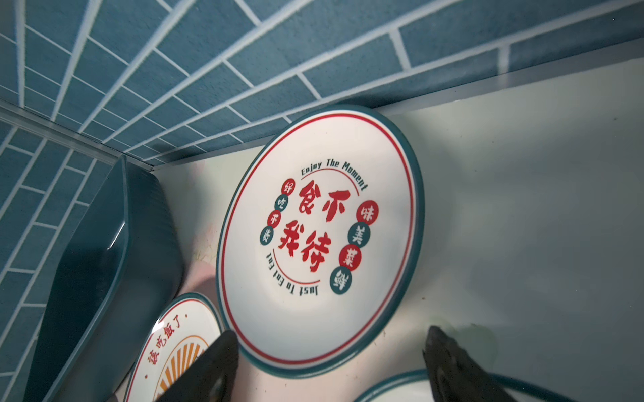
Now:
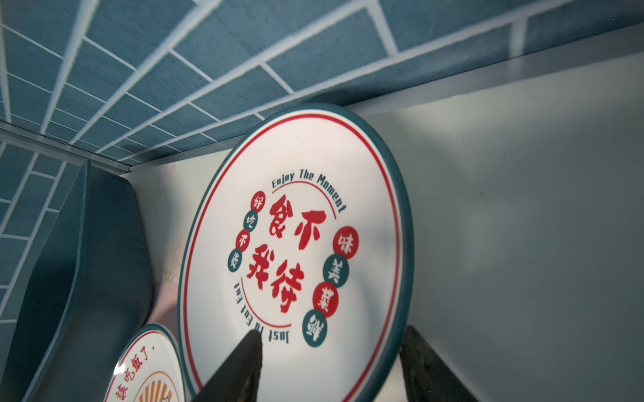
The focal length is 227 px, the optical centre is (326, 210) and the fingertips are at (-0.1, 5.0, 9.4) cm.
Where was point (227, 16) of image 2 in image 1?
[278, 36]
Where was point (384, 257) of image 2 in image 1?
[400, 221]
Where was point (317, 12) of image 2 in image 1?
[350, 35]
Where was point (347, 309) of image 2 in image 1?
[368, 263]
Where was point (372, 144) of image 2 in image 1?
[392, 135]
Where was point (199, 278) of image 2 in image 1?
[233, 252]
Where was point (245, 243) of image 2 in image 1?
[276, 221]
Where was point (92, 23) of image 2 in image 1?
[166, 37]
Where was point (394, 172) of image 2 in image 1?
[411, 156]
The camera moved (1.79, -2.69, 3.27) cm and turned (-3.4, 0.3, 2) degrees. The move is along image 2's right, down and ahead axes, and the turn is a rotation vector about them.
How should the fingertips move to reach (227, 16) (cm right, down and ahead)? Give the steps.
Same point in image 1: (278, 36)
Lens distortion: small
Corrected for the turn = (278, 36) rotated by (3.4, -0.3, -2) degrees = (268, 15)
Parallax in x = 268 - 227 = 41 px
Pixels from centre = 268 - 326 = -58 px
Depth = (focal length * move right - pixels from centre * move ahead) / parallax = (227 * 1.79 - (-58) * 3.27) / 41 = (406.33 - (-189.66)) / 41 = 595.99 / 41 = 14.5 cm
Right of the camera: about -6.4 cm
Down from the camera: about -11.6 cm
Offset = (right, down, depth) - fingertips = (-6.4, -11.6, 14.5) - (-0.1, 5.0, 9.4) = (-6.3, -16.6, 5.1) cm
If I closed now, would that point be between the fingertips? no
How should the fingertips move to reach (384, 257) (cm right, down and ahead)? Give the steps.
Same point in image 1: (400, 221)
Lens distortion: small
Corrected for the turn = (400, 221) rotated by (3.4, -0.3, -2) degrees = (399, 205)
Parallax in y = 205 - 257 = -52 px
Pixels from centre = 205 - 210 = -5 px
Depth = (focal length * move down - pixels from centre * move ahead) / parallax = (227 * (-2.69) - (-5) * 3.27) / (-52) = (-610.63 - (-16.35)) / (-52) = -594.28 / (-52) = 11.4 cm
Right of the camera: about 2.9 cm
Down from the camera: about 2.2 cm
Offset = (right, down, depth) - fingertips = (2.9, 2.2, 11.4) - (-0.1, 5.0, 9.4) = (3.0, -2.8, 2.0) cm
If I closed now, would that point be between the fingertips? no
